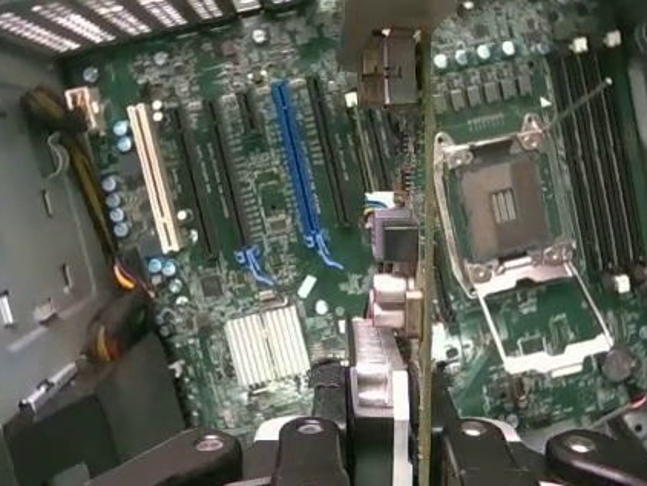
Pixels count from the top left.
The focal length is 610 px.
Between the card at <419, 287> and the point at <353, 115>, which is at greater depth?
the point at <353, 115>

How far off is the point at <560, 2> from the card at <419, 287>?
28.5 centimeters

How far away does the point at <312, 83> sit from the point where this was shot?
34.2 centimeters

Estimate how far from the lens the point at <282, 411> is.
37.9 centimeters

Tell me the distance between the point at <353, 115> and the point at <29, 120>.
17.3 centimeters

